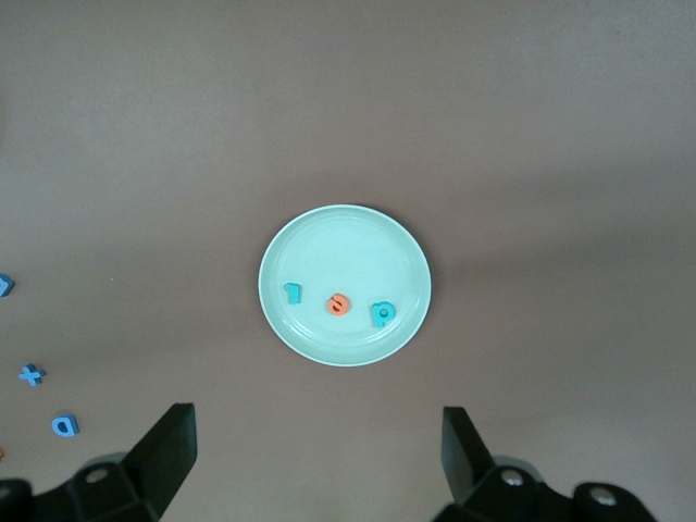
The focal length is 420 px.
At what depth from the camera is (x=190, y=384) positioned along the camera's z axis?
55.9cm

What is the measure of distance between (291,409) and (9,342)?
38.3cm

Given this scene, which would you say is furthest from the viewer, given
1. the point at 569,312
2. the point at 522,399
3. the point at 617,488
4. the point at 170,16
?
the point at 522,399

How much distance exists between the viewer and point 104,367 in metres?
0.556

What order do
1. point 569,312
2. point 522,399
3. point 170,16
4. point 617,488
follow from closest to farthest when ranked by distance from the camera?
point 617,488
point 170,16
point 569,312
point 522,399

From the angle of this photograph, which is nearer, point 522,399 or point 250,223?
point 250,223

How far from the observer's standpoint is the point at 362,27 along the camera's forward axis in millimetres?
423

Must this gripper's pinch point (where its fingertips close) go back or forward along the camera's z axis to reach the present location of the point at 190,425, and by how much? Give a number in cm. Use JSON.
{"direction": "back", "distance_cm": 1.8}

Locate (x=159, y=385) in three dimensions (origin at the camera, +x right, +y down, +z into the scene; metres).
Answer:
(-0.257, 0.165, 0.562)

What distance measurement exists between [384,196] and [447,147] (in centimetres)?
8.6

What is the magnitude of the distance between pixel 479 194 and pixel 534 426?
32.1 cm

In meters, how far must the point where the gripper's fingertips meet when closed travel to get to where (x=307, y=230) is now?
0.337

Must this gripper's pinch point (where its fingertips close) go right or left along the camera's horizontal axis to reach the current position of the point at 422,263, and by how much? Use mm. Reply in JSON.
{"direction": "right", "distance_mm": 91}

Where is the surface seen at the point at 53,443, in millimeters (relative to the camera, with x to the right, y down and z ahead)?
(-424, 258, 595)

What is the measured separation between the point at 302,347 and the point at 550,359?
309mm

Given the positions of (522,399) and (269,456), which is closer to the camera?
(522,399)

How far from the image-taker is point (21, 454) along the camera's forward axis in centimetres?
60.2

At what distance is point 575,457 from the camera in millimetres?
562

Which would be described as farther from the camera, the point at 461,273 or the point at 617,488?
the point at 461,273

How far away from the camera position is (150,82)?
0.448 m

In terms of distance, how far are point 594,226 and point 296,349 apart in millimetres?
372

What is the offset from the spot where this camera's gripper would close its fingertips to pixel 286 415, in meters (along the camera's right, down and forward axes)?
(-0.076, 0.147, 0.403)

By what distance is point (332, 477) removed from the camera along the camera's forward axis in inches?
23.36

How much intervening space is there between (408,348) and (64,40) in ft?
1.684

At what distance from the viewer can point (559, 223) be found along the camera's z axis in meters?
0.472

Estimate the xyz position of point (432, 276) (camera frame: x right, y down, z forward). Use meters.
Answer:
(0.096, 0.017, 0.498)

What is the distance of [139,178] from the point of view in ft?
1.574
